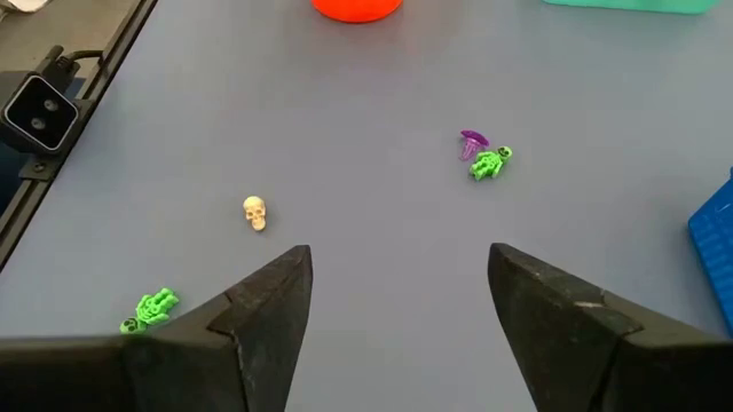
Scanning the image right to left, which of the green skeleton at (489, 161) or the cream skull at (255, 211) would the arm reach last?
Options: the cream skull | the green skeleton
the cream skull

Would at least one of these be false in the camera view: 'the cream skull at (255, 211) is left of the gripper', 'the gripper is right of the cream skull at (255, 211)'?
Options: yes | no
no

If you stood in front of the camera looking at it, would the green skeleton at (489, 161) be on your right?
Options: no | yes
no

